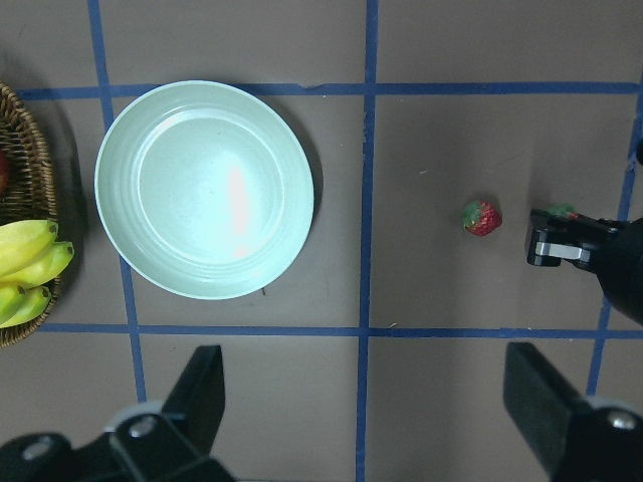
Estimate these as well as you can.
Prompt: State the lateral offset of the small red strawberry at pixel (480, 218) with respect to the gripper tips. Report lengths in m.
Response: Maybe 0.116 m right.

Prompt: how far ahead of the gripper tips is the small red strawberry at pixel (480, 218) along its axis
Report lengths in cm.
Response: Looks like 26.5 cm.

